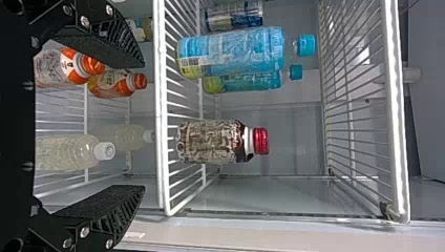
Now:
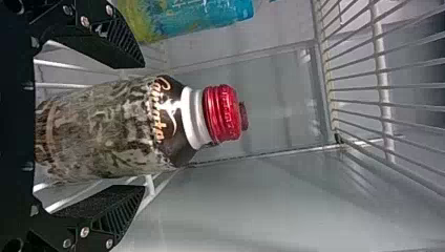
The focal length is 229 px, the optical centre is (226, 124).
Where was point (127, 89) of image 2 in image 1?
[222, 124]
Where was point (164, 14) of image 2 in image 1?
[229, 80]
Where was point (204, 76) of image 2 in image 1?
[241, 115]
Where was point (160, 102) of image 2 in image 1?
[236, 132]
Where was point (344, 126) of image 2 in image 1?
[335, 163]
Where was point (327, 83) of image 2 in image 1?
[326, 132]
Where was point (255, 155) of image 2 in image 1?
[269, 176]
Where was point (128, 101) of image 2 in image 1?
[223, 129]
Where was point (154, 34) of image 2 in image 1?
[221, 90]
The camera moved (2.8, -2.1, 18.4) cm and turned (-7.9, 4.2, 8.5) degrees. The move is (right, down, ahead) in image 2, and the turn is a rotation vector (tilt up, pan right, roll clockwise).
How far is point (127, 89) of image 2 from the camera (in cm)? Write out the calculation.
In image 1: (222, 124)
Lens distortion: small
With the camera's turn undone = (222, 124) rotated by (7.9, -4.2, -8.5) degrees = (203, 94)
Disparity in x = 203 − 127 = 76 px
Pixels from centre = 203 − 226 = -23 px
Depth = (focal length × move right − pixels from centre × move ahead) / disparity = (229 × 2.8 − (-23) × 18.4) / 76 = (641.2 − (-423.2)) / 76 = 1064.4 / 76 = 14.0 cm
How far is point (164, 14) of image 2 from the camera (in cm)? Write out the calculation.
In image 1: (229, 80)
Lens distortion: small
With the camera's turn undone = (229, 80) rotated by (7.9, -4.2, -8.5) degrees = (203, 47)
Disparity in x = 203 − 164 = 39 px
Pixels from centre = 203 − 226 = -23 px
Depth = (focal length × move right − pixels from centre × move ahead) / disparity = (229 × 2.8 − (-23) × 18.4) / 39 = (641.2 − (-423.2)) / 39 = 1064.4 / 39 = 27.3 cm
